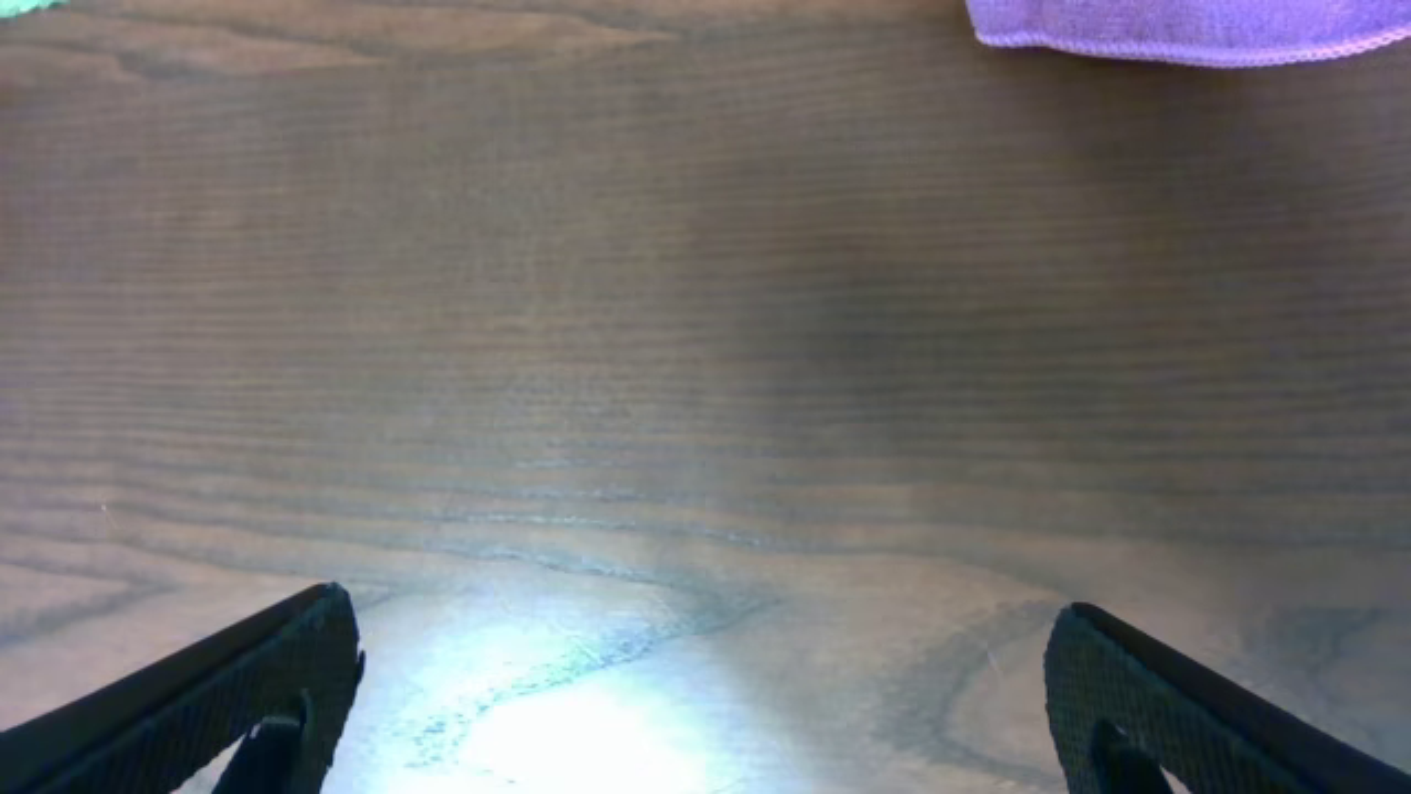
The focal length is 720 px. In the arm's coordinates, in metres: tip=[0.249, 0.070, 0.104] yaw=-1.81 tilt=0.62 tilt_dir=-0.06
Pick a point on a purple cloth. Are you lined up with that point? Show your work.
Purple cloth: pixel (1231, 34)
Where the gripper would land if lowered straight down: (751, 587)
Offset right in the image ≈ 0.140 m
Offset up in the image ≈ 0.158 m
Image right, in the arm's axes = (cos(yaw), sin(yaw)) = (cos(-1.81), sin(-1.81)) = (-0.237, -0.972)
Image up, in the arm's axes = (-sin(yaw), cos(yaw)) = (0.972, -0.237)
Move = offset right × image right + offset up × image up = 0.140 × (-0.237, -0.972) + 0.158 × (0.972, -0.237) = (0.120, -0.174) m
Target = tip + move = (0.249, 0.070) + (0.120, -0.174) = (0.369, -0.104) m
Length of the move = √(0.120² + (-0.174)²) = 0.211 m
Lined up (within 0.02 m)? 0.211 ≥ 0.02, so no
